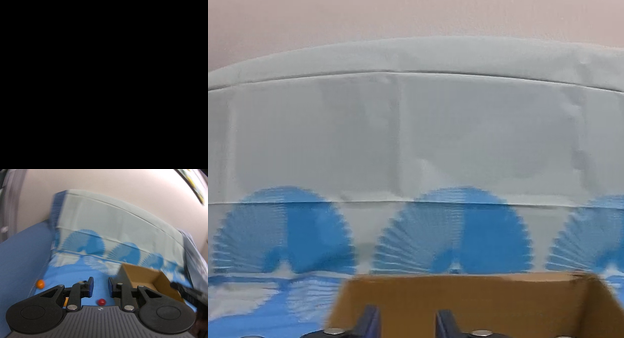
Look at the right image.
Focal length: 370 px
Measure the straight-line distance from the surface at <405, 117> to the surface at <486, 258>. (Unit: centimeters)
approximately 27.5 centimetres
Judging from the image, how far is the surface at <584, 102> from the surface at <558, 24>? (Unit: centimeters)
approximately 24.2 centimetres
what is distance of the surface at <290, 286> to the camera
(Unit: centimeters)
approximately 61.0 centimetres
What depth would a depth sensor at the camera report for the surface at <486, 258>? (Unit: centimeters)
approximately 61.9 centimetres
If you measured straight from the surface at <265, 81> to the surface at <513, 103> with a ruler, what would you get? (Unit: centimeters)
approximately 44.2 centimetres
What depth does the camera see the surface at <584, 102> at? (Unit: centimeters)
approximately 62.6 centimetres
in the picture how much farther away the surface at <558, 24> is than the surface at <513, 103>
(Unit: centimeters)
approximately 12.7 centimetres
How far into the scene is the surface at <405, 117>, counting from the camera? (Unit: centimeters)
approximately 62.5 centimetres
